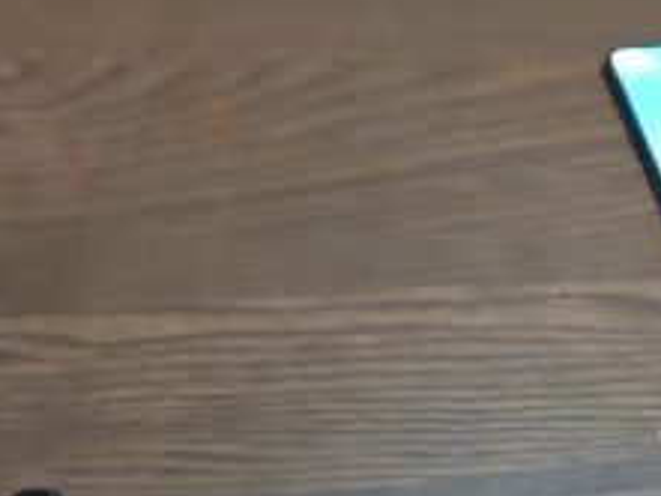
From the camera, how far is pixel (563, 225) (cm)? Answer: 37.2
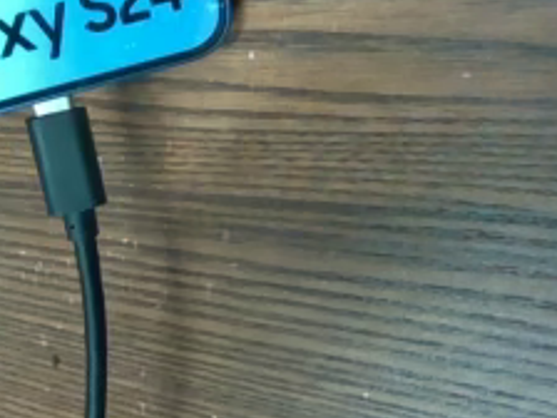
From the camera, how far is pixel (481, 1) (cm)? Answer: 14.2
